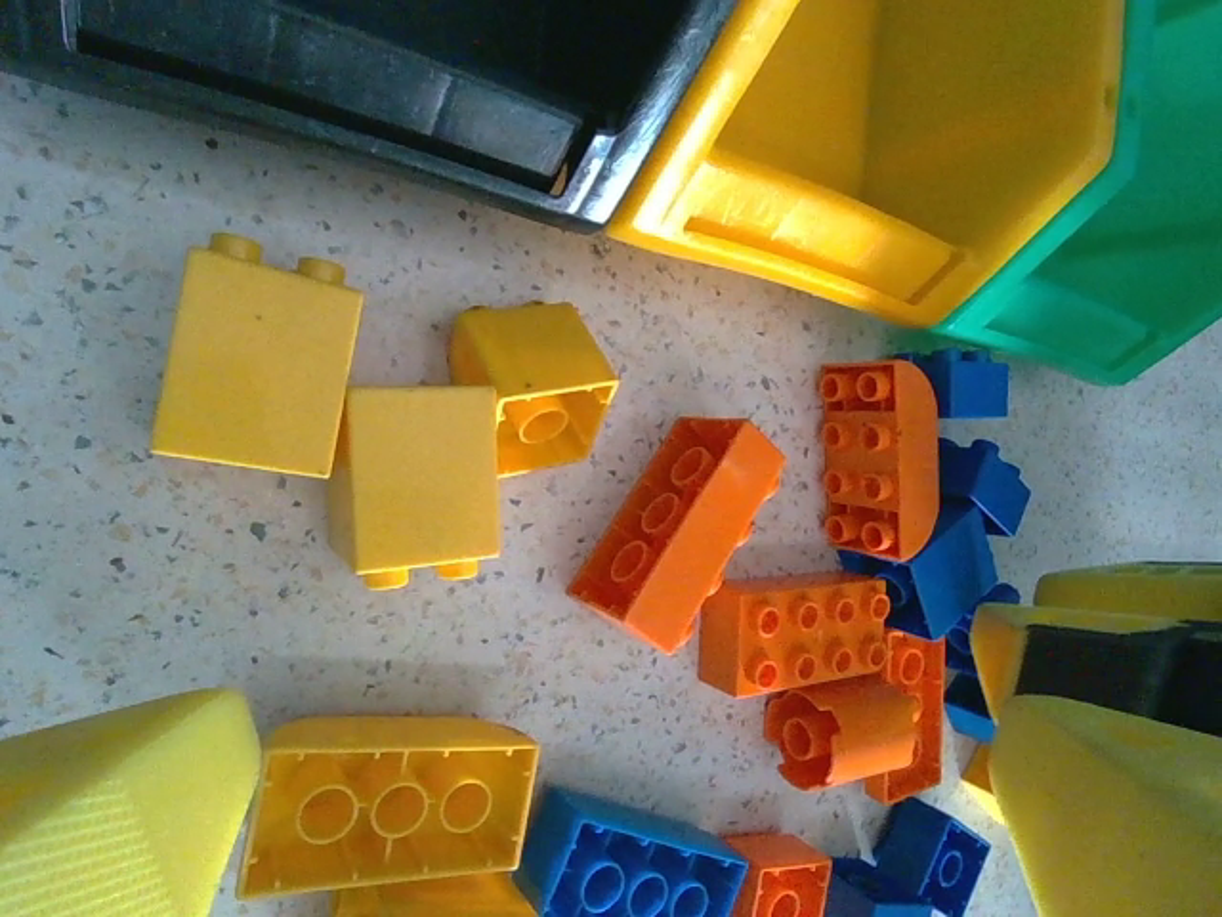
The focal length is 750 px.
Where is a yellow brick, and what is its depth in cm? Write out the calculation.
Location: (264, 335)
Opposite edges: (239, 465), (276, 270)
Apparent size = √((276 - 239)² + (465 - 270)²) = 198 px
True size ≈ 3.7 cm
Depth = focal length × true size / apparent size = 750 × 3.7 / 198 = 14.0 cm
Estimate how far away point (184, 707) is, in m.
0.082
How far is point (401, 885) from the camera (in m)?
0.174
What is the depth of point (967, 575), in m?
0.251
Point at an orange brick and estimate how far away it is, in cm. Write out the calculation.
Location: (787, 631)
Opposite edges: (788, 578), (798, 684)
Apparent size = √((798 - 788)² + (684 - 578)²) = 106 px
True size ≈ 3.2 cm
Depth = focal length × true size / apparent size = 750 × 3.2 / 106 = 22.6 cm
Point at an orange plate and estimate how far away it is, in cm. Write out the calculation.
Location: (881, 405)
Opposite edges: (876, 362), (884, 558)
Apparent size = √((884 - 876)² + (558 - 362)²) = 196 px
True size ≈ 6.3 cm
Depth = focal length × true size / apparent size = 750 × 6.3 / 196 = 24.1 cm
